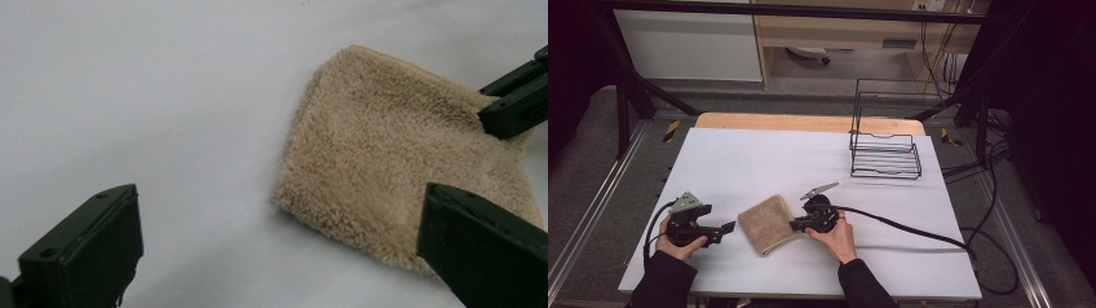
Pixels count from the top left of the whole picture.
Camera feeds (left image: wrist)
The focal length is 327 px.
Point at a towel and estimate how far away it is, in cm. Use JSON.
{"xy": [392, 164], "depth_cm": 18.1}
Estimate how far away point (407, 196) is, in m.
0.171
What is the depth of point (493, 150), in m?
0.190
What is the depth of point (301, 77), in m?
0.224
